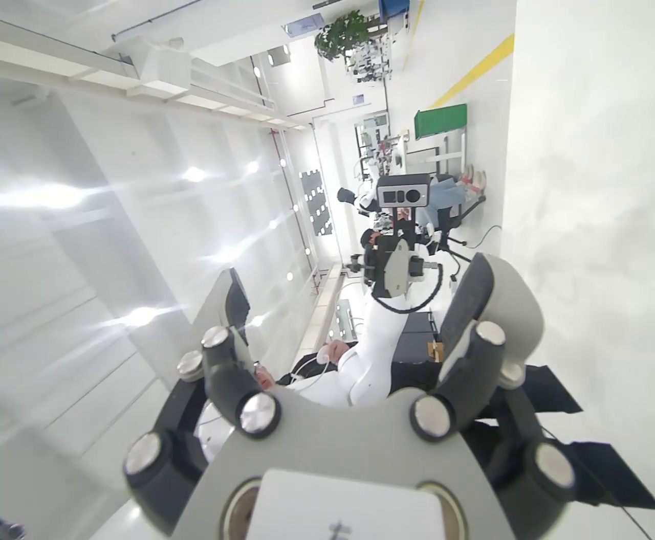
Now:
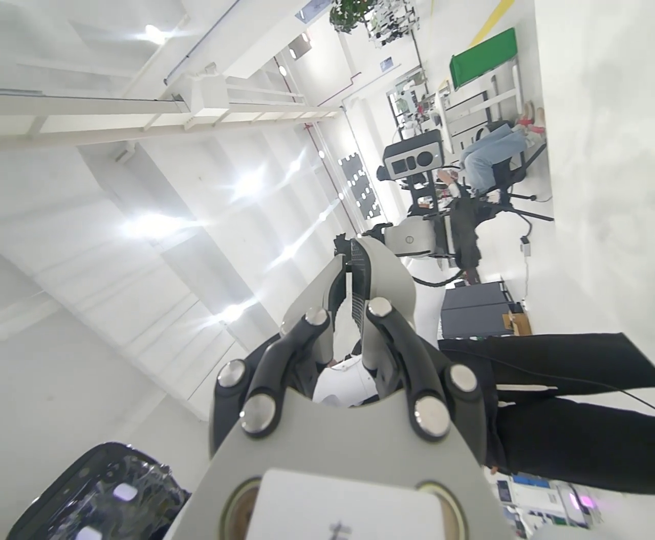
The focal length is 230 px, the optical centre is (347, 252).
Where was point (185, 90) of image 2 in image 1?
[138, 54]
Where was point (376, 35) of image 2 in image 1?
[354, 71]
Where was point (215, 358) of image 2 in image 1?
[103, 372]
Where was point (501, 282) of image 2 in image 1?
[429, 313]
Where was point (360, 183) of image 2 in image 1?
[317, 199]
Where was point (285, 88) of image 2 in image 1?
[256, 89]
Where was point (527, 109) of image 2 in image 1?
[468, 171]
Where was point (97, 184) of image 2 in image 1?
out of view
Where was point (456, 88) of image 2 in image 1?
[417, 138]
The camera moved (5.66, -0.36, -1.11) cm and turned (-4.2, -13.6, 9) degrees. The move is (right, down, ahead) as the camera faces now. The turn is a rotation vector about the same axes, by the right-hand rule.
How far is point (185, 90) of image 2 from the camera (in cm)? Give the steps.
In image 1: (138, 54)
Lens distortion: small
Without the rotation = (138, 54) rotated by (4.2, 13.6, -9) degrees = (189, 90)
Parallax in x = 189 - 185 = 4 px, too small to triangulate
Depth by eye ~ 423.5 cm
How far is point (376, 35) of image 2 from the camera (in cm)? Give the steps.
In image 1: (354, 71)
Lens distortion: small
Without the rotation = (354, 71) rotated by (4.2, 13.6, -9) degrees = (379, 34)
Parallax in x = 379 - 376 = 3 px, too small to triangulate
Depth by eye ~ 512.8 cm
